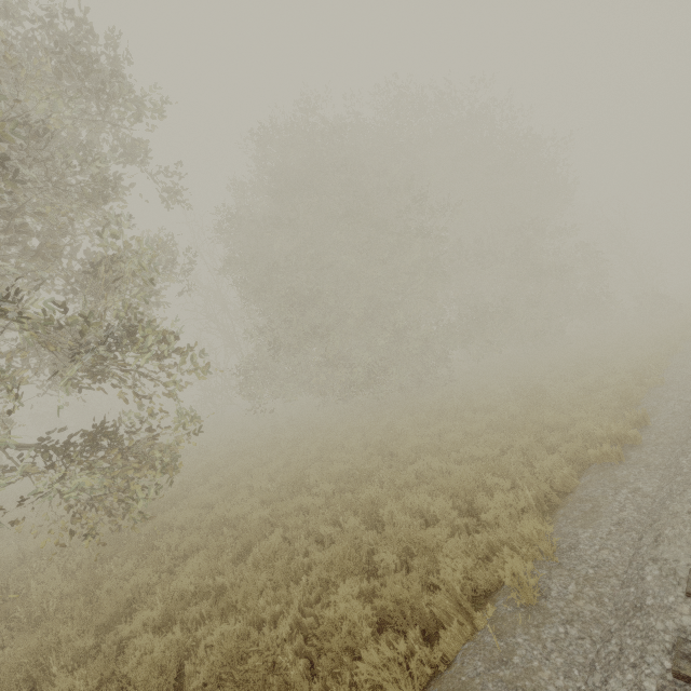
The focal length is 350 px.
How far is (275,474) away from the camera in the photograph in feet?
37.2

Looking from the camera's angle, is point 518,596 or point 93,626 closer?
point 518,596

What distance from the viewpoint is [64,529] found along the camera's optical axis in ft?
21.3

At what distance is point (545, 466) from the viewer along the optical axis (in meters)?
7.53

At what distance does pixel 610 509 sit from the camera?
5.23 metres

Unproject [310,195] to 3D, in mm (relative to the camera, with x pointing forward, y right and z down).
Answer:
(17094, -1736, -7398)

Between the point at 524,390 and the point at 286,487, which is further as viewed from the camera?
the point at 524,390

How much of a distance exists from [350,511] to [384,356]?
11.4 metres

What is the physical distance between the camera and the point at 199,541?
25.2 feet

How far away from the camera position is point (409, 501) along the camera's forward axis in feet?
23.4

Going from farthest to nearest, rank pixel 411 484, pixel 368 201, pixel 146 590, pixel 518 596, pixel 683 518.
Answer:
pixel 368 201 → pixel 411 484 → pixel 146 590 → pixel 683 518 → pixel 518 596

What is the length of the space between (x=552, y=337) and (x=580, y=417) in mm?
15528

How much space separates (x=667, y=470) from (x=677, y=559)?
2582mm

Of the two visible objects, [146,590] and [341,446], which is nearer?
[146,590]

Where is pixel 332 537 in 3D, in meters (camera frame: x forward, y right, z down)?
(7.20, -0.28, 4.00)

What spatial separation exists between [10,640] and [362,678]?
6829 millimetres

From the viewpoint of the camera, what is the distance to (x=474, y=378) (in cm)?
1970

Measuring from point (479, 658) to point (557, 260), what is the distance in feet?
92.7

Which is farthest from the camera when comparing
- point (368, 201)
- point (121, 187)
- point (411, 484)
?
point (368, 201)

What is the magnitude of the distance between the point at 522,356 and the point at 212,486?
1986 cm

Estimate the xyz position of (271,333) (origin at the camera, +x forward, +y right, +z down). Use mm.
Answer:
(15797, -3382, -568)

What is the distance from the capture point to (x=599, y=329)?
25656mm
